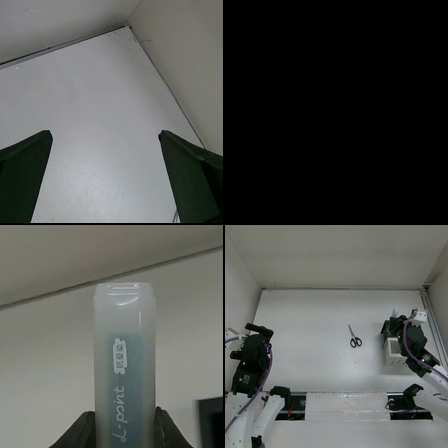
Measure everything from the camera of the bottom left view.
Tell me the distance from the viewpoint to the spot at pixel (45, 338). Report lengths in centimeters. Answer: I'd estimate 63 centimeters.
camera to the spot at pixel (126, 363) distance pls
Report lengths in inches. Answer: Maybe 5 inches.
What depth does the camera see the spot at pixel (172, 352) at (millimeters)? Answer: It's 512 millimeters away.
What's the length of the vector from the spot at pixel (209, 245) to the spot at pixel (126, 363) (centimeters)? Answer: Estimated: 54 centimeters.
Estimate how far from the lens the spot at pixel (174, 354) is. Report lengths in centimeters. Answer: Looks like 51 centimeters.
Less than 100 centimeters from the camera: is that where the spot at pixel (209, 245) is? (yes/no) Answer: Yes
